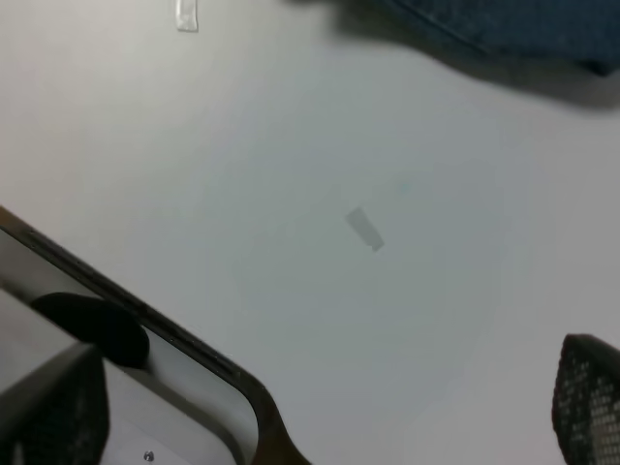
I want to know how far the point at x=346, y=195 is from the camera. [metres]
0.384 metres

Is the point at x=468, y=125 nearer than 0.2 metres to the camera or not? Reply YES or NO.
NO

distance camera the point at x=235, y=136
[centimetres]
38.3 centimetres

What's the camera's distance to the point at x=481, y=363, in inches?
15.1 inches

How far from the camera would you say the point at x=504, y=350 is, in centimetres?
38.3 centimetres

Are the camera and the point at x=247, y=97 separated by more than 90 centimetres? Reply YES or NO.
NO

